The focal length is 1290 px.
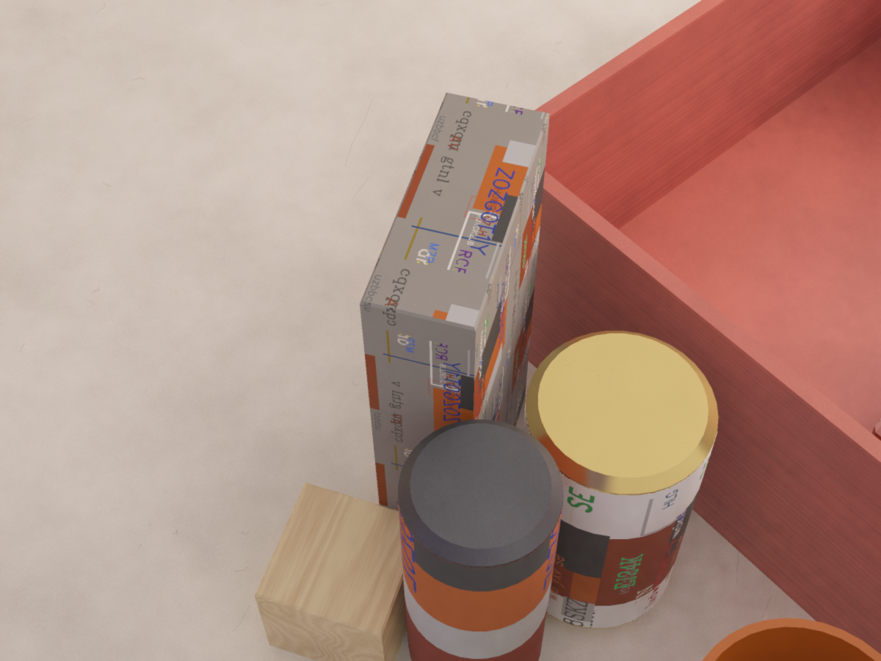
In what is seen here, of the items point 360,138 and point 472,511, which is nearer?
point 472,511

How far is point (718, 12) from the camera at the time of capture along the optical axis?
0.566 meters

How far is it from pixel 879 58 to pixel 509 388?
33.5 cm

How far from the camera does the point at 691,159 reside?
25.49 inches

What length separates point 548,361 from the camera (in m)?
0.453

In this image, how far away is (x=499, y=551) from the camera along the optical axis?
1.307ft

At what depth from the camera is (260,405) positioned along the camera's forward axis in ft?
1.922

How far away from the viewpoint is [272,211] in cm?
65.2

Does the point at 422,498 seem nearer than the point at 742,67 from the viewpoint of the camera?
Yes

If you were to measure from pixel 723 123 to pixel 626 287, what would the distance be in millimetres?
188

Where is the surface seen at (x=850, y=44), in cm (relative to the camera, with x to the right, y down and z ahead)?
(22.0, -15.3, 69.4)

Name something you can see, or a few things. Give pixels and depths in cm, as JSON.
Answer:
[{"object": "cube", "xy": [335, 580], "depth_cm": 48.2}]

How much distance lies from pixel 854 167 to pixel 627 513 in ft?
1.005

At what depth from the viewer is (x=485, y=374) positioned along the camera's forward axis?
0.434 m

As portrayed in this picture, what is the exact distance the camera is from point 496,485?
0.410m

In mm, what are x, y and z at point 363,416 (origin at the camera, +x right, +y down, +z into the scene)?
(-35, 38, 582)

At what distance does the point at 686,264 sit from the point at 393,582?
236 millimetres

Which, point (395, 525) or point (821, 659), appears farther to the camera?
point (395, 525)
